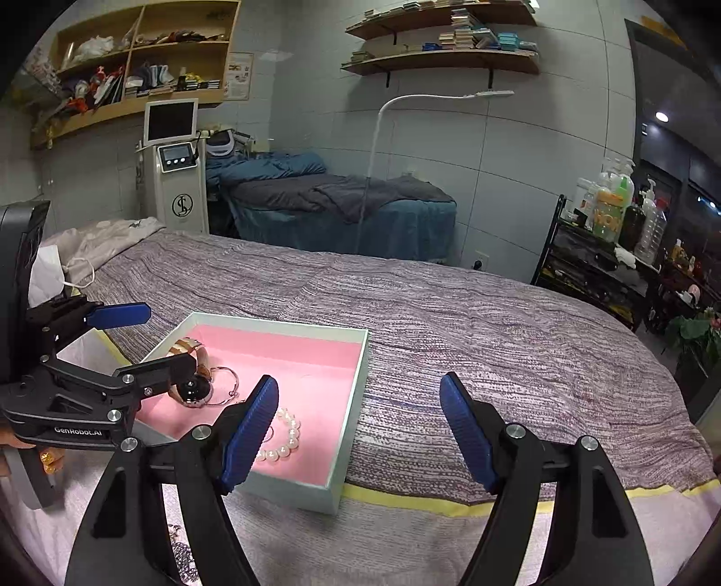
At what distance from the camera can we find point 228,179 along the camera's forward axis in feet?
4.848

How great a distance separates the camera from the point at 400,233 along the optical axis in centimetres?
95.1

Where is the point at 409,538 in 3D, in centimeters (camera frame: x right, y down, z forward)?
(3.0, 14.3, 12.2)

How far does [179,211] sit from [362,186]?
1090 millimetres

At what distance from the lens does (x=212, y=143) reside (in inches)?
70.30

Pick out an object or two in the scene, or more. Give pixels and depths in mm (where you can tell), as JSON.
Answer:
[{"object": "white bag", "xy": [49, 270]}, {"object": "watch", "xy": [194, 383]}, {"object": "floor lamp", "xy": [373, 147], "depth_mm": 784}, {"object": "yellow-edged pale sheet", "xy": [428, 531], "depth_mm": 125}, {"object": "box", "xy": [355, 383], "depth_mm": 187}]

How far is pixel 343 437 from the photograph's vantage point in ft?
0.488

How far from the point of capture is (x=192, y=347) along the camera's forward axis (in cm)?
21.7

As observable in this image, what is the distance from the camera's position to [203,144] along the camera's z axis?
48.01 inches

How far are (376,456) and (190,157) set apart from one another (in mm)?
1699

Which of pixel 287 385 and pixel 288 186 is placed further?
pixel 288 186

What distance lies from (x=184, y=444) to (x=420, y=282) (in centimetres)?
39.1

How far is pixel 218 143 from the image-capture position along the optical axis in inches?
72.21

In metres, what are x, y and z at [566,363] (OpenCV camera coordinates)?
(0.246, 0.070, 0.257)

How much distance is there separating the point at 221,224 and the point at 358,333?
1834mm

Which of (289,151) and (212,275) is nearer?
(212,275)

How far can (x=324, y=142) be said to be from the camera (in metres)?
1.890

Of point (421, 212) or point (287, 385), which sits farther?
point (421, 212)
